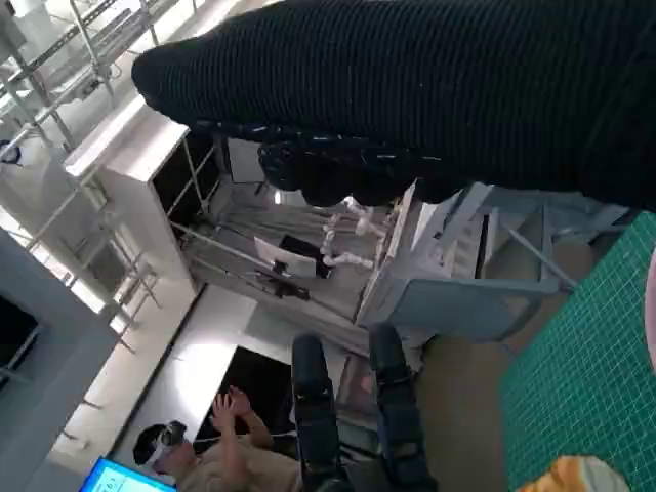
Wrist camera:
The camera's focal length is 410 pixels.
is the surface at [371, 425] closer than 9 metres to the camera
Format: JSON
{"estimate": true}
